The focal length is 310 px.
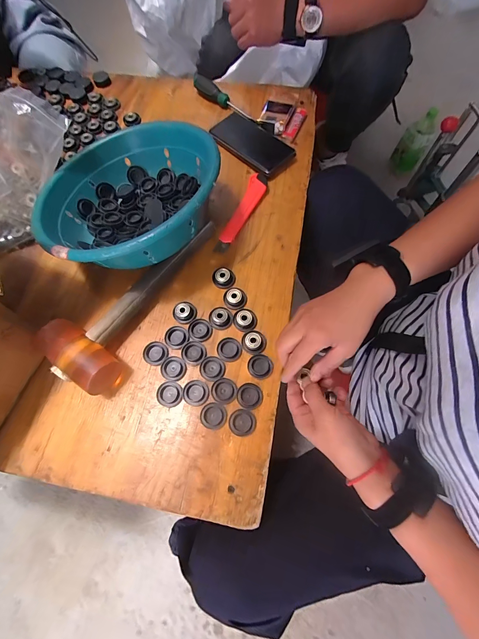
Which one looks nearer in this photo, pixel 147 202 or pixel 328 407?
pixel 328 407

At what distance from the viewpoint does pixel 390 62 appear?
0.632 m

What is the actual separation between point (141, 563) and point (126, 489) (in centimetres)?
57.3

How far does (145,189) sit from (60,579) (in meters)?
0.922

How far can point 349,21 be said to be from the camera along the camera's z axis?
2.093 ft

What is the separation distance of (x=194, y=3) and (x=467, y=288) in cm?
98.9

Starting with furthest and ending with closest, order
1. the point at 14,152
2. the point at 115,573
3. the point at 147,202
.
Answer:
1. the point at 115,573
2. the point at 14,152
3. the point at 147,202

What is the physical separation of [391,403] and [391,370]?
0.144ft

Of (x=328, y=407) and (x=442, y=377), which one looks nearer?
(x=442, y=377)

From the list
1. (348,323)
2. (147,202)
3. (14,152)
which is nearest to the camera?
(348,323)

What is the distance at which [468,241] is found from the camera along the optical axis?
31.5 centimetres

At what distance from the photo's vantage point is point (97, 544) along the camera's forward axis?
2.538ft

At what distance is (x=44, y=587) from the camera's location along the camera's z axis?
2.401 feet

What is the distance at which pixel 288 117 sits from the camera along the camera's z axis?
21.95 inches

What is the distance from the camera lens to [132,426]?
1.280 feet

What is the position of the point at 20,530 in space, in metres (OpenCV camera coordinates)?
(-0.566, 0.545, 0.790)

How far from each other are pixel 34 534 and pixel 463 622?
0.940 m

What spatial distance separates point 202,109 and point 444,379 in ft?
2.178

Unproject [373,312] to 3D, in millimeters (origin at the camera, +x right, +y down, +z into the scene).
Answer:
(144, -7, 328)

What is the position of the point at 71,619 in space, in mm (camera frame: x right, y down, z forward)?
(-390, 697, 711)

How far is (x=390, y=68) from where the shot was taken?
0.638m

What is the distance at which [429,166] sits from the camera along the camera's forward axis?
884 mm

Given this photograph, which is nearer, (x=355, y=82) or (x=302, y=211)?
(x=302, y=211)
